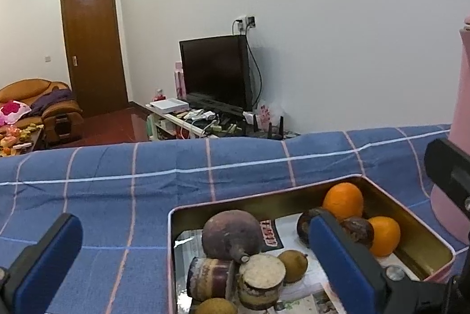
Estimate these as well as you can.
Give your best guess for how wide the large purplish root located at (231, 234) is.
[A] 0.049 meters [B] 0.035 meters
A
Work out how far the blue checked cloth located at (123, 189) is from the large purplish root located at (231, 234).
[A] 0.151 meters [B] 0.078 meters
A
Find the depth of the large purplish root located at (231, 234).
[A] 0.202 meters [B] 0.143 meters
A
